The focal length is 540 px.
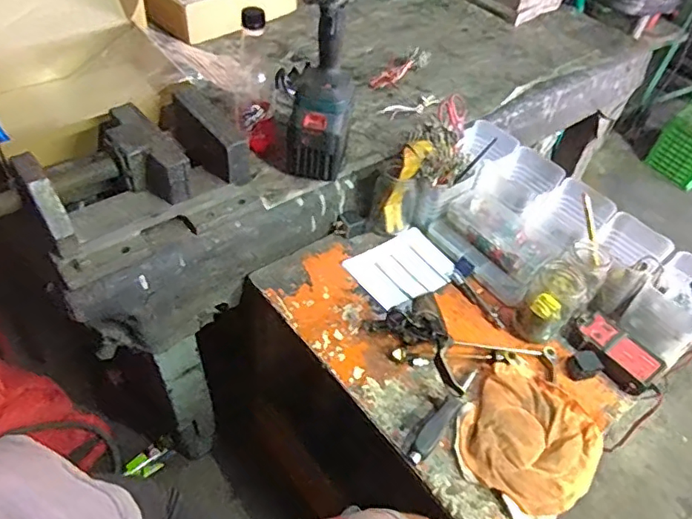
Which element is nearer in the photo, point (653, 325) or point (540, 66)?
point (653, 325)

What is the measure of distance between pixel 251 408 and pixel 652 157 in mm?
1577

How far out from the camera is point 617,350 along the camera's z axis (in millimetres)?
687

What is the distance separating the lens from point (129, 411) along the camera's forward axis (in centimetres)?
107.2

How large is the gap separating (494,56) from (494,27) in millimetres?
130

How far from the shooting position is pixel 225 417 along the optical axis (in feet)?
3.09

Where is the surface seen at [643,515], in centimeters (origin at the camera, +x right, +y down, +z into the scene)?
(57.1, 49.2, 103.8)

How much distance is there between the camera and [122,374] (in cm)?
105.4

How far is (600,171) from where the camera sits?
183.4 cm

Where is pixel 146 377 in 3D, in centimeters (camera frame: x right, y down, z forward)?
(-39.3, 23.3, 106.7)

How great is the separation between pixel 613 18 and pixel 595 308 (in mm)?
1254

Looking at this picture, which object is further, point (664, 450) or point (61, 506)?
point (664, 450)

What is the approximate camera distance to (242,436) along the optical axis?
94.8 centimetres

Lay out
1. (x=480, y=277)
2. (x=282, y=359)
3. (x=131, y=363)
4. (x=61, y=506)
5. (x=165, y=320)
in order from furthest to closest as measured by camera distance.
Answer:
1. (x=131, y=363)
2. (x=282, y=359)
3. (x=480, y=277)
4. (x=165, y=320)
5. (x=61, y=506)

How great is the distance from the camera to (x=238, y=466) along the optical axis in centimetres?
94.9

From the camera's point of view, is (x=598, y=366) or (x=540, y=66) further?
(x=540, y=66)

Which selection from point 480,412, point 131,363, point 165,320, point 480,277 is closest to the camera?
point 480,412

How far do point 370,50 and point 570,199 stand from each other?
0.48 m

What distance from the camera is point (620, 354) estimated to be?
0.69 metres

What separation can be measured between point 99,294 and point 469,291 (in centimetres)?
47.4

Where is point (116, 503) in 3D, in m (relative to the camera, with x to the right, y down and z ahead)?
(-0.140, 0.149, 0.330)

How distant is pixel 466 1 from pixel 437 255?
0.73m

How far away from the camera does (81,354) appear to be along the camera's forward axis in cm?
104.8
